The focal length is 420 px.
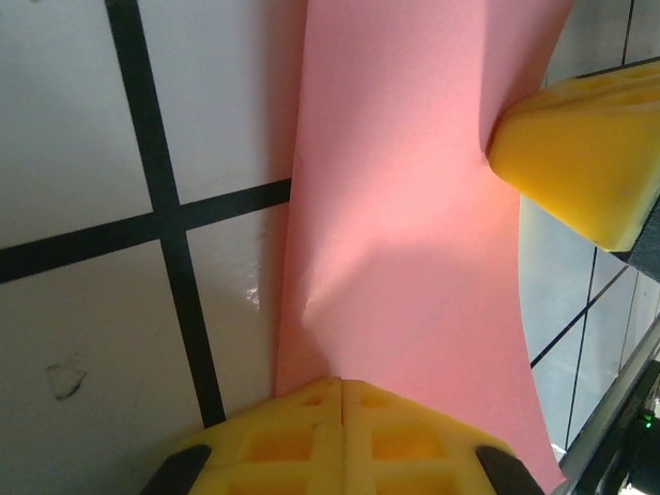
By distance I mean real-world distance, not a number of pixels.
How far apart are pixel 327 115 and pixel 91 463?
0.217ft

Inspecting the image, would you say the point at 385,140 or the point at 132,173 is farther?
the point at 385,140

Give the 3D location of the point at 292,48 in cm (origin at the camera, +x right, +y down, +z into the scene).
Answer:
(-0.6, -3.2, 6.8)

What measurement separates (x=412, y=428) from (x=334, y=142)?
2.04 inches

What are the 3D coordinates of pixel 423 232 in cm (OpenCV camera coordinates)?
(2.2, -0.4, 10.1)

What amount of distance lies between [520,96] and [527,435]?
0.462 feet

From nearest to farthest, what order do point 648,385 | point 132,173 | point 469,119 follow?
point 132,173 → point 469,119 → point 648,385

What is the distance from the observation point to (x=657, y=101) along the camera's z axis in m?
0.09

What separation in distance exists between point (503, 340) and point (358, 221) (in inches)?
3.47

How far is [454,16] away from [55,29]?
77mm

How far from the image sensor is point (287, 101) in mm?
70

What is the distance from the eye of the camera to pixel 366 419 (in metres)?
0.07

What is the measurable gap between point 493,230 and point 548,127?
34 mm

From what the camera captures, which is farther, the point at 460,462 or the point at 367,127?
the point at 367,127

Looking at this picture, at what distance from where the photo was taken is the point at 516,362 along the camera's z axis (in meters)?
0.15

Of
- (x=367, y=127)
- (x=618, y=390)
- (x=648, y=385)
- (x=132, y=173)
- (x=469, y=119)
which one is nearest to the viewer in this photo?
(x=132, y=173)

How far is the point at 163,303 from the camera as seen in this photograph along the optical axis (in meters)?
0.06

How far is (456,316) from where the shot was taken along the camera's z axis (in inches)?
4.75

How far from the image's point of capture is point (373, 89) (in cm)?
8.1

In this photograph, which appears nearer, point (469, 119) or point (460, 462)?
point (460, 462)

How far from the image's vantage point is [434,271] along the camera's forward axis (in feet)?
0.35

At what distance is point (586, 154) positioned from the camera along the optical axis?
0.10m

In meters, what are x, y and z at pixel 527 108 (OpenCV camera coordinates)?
(0.050, -0.035, 0.107)
